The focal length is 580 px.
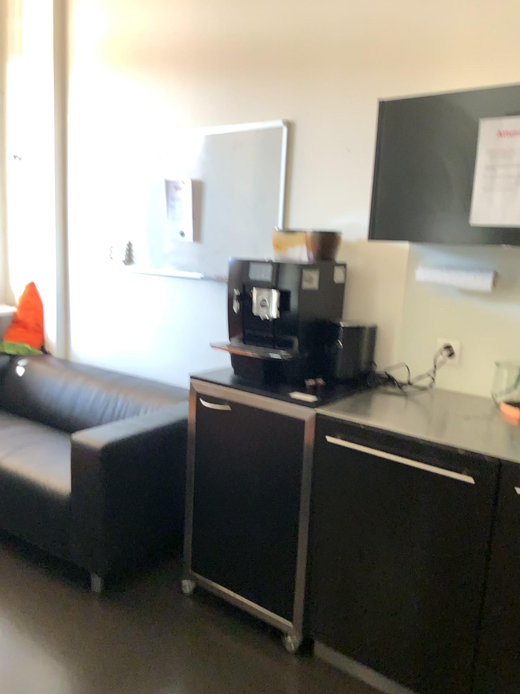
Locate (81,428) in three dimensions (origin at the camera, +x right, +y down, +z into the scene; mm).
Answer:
(-954, 442, 3062)

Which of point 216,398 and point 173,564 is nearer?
point 216,398

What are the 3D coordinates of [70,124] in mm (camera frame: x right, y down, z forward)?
(-1128, -1301, 3414)

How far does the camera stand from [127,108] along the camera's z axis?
3102 millimetres

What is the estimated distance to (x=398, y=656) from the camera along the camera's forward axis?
1.75 m

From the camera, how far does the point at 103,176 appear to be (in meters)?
3.28

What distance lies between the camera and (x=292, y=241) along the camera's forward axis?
2.48m

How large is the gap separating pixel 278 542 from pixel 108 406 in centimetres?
132

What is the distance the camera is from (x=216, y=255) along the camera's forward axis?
280 cm

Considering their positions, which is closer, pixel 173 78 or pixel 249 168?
pixel 249 168

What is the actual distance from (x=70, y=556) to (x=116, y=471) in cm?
43

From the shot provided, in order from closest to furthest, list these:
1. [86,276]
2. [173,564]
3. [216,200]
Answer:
[173,564] → [216,200] → [86,276]

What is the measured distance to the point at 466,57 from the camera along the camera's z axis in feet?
6.58

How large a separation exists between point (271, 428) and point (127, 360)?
1.57 metres

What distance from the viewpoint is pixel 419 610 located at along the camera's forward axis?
168 cm

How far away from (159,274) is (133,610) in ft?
5.37

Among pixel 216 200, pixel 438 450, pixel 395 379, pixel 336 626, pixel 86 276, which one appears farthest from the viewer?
pixel 86 276

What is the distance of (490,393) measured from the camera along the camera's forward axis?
6.84 ft

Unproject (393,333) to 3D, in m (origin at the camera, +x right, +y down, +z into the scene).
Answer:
(0.52, -0.05, 2.30)

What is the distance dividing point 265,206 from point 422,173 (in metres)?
0.93

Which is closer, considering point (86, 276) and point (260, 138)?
point (260, 138)

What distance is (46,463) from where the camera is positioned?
2455 mm

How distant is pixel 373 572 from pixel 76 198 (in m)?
2.74
